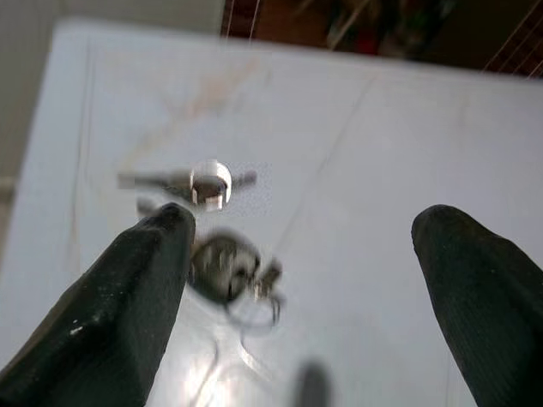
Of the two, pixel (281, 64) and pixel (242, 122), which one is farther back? Pixel (281, 64).
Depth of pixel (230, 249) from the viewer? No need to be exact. 18 cm.
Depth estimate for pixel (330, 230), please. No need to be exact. 22 cm.
